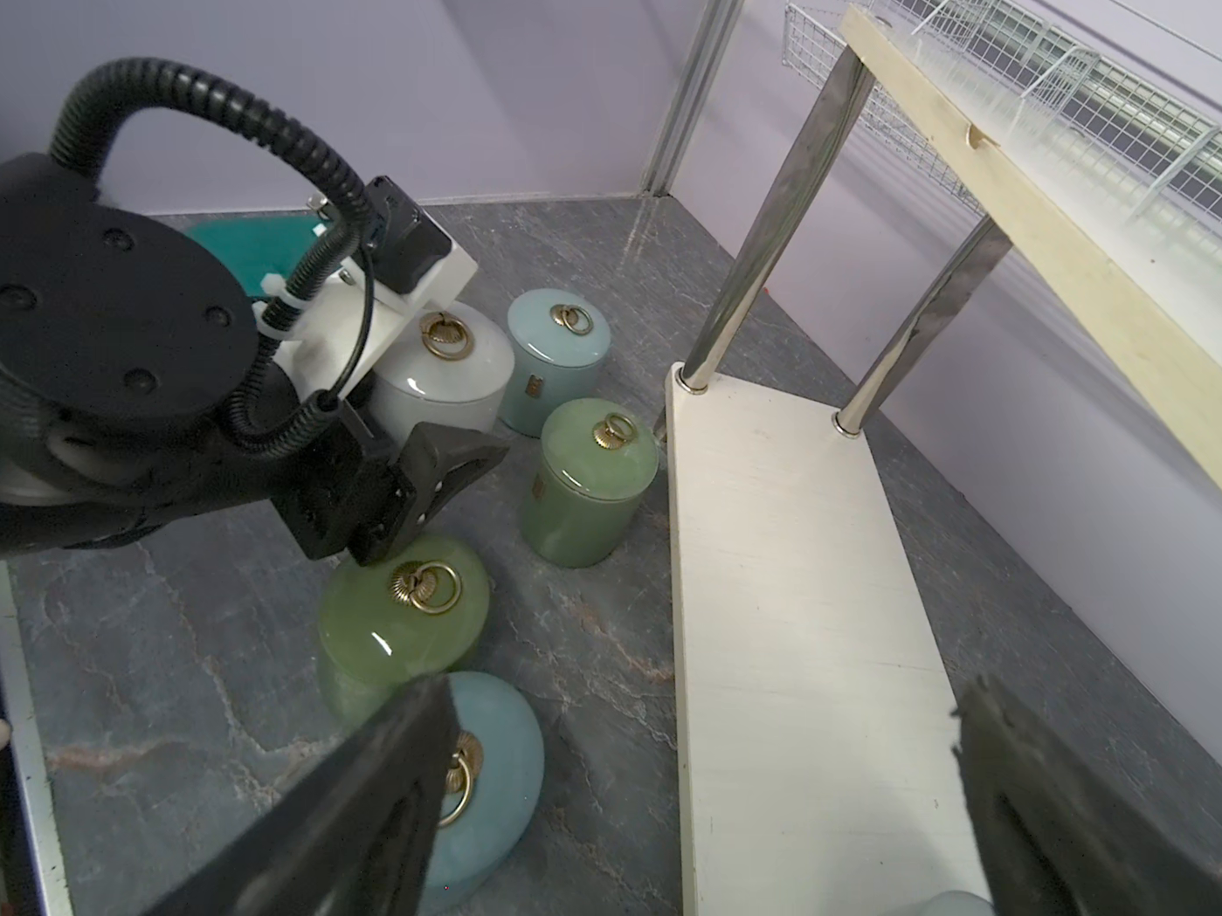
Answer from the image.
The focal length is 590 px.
the green canister at (597, 469) width, estimated: 2.6 in
the green canister at (597, 469) estimated length: 4.4 in
the green canister at (597, 469) ↔ the chrome leg at (982, 251) distance: 12.5 in
